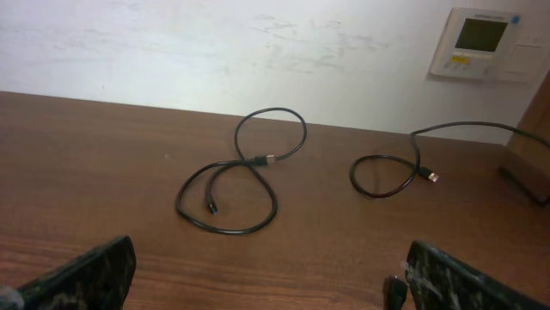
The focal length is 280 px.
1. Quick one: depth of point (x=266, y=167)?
0.461 m
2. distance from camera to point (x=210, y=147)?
0.497 m
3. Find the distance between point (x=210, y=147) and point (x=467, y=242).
0.407 m
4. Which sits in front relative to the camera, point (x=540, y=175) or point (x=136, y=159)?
point (x=136, y=159)
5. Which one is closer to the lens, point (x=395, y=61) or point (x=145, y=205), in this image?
point (x=145, y=205)
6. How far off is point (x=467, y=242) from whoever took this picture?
0.357 m
